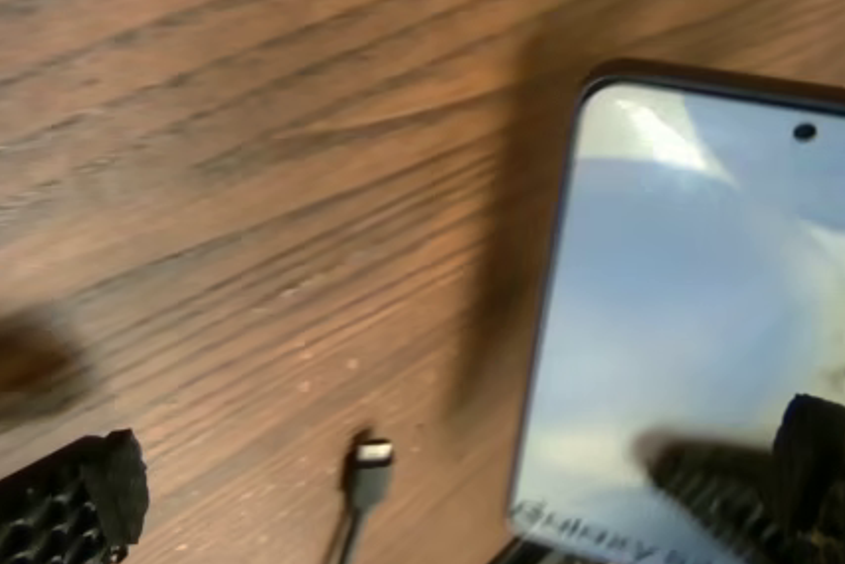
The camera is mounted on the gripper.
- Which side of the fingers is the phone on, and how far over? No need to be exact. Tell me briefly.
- Approximately 67 mm to the right.
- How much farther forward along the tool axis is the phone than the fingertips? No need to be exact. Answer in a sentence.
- It's 36 mm.
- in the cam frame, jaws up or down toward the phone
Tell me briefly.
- Up, as the camera sees it.
